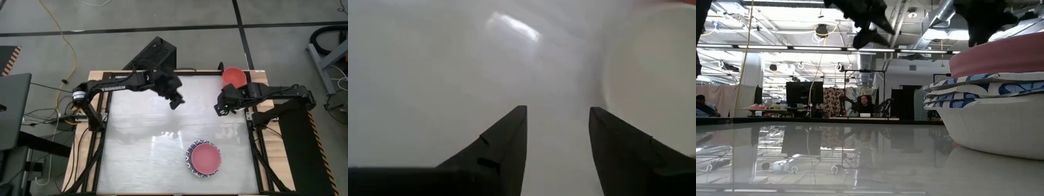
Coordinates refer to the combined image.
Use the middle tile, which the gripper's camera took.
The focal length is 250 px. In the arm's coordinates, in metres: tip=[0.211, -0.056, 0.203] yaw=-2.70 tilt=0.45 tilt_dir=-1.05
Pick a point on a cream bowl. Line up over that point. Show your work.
Cream bowl: pixel (680, 77)
Spot straight below the gripper: (547, 106)
Offset right in the picture ≈ 0.156 m
Offset up in the picture ≈ 0.035 m
Picture right, in the arm's axes = (cos(yaw), sin(yaw)) = (cos(-2.70), sin(-2.70)) = (-0.904, -0.427)
Picture up, in the arm's axes = (-sin(yaw), cos(yaw)) = (0.427, -0.904)
Move = offset right × picture right + offset up × picture up = 0.156 × (-0.904, -0.427) + 0.035 × (0.427, -0.904) = (-0.126, -0.098) m
New position = tip + move = (0.211, -0.056) + (-0.126, -0.098) = (0.085, -0.154) m
Distance to move = √((-0.126)² + (-0.098)²) = 0.160 m
Lined up already (within 0.02 m)? 0.160 ≥ 0.02, so no
